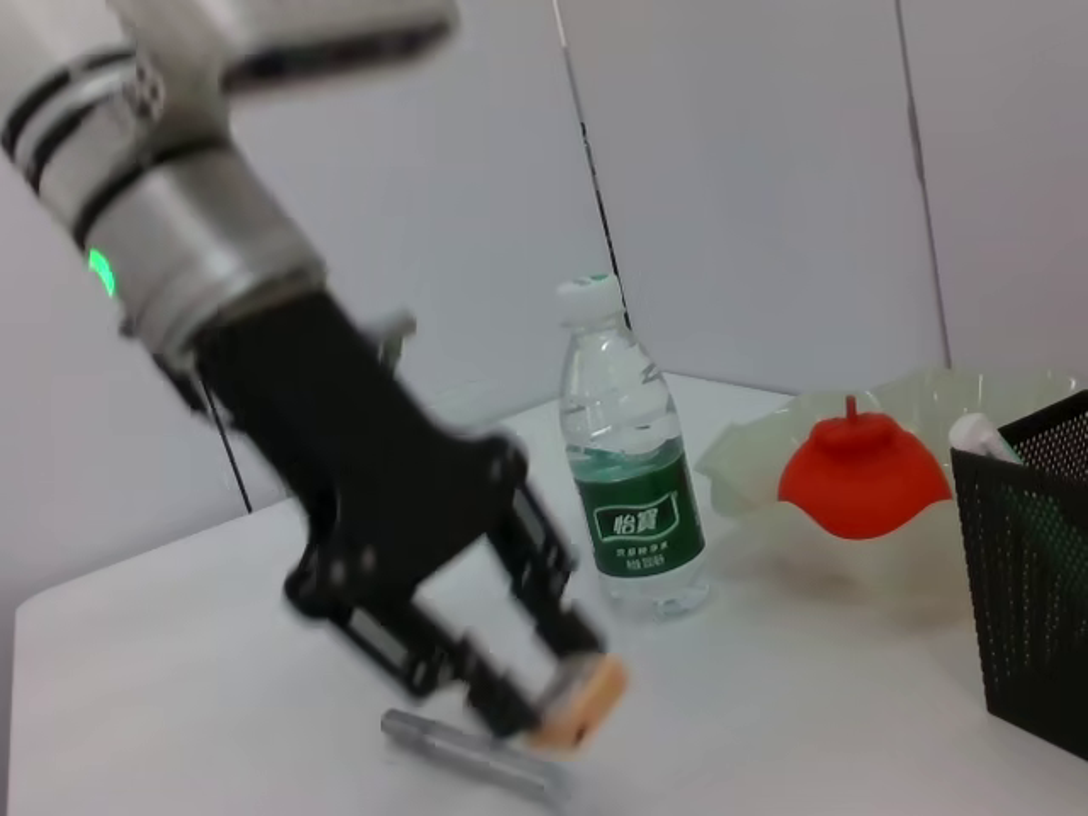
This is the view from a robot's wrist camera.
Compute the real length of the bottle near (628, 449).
Approximately 179 mm.
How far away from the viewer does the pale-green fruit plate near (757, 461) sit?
Approximately 602 mm.
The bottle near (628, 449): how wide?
Approximately 58 mm.
